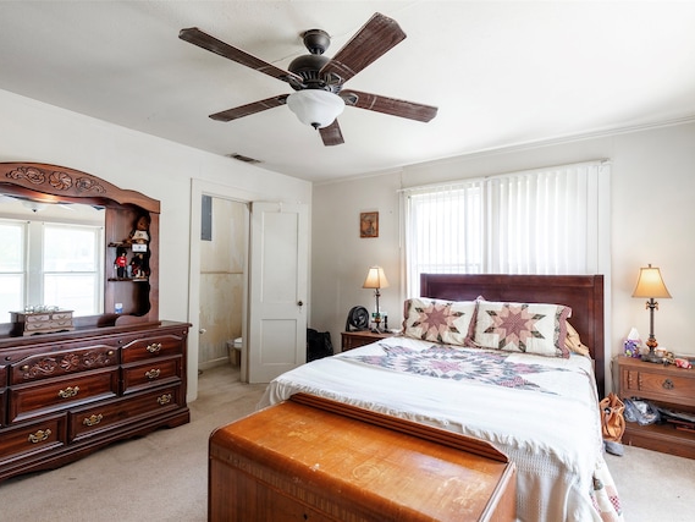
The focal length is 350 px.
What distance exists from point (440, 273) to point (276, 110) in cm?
226

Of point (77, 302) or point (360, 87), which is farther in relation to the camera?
point (77, 302)

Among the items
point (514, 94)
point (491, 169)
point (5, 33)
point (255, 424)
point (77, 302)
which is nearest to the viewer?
point (255, 424)

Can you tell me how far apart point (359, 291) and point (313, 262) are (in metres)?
0.89

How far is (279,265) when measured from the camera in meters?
4.30

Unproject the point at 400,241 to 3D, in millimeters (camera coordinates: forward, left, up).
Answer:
(4130, -631, 233)

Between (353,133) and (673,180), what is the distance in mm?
2639

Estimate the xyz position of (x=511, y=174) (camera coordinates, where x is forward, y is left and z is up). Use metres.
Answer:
(3.34, -1.60, 0.85)

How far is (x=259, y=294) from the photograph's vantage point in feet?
13.8

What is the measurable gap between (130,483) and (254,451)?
153 centimetres

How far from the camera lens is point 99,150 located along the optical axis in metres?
2.99

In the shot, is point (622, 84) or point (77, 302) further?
point (77, 302)

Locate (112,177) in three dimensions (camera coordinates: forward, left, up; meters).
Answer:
(3.06, 1.97, 0.70)

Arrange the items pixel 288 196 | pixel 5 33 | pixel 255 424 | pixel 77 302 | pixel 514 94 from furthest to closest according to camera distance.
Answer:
pixel 288 196 → pixel 77 302 → pixel 514 94 → pixel 5 33 → pixel 255 424

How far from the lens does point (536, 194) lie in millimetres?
3209

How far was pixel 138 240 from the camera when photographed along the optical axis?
309cm

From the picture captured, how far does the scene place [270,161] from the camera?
13.2 ft

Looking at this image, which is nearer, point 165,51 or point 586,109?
point 165,51

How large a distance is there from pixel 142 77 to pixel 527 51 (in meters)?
2.34

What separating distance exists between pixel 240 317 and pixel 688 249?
5.15 meters

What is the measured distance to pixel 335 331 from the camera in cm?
469

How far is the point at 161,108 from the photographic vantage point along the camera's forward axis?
2.72m

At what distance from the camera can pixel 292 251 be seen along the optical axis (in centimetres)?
436
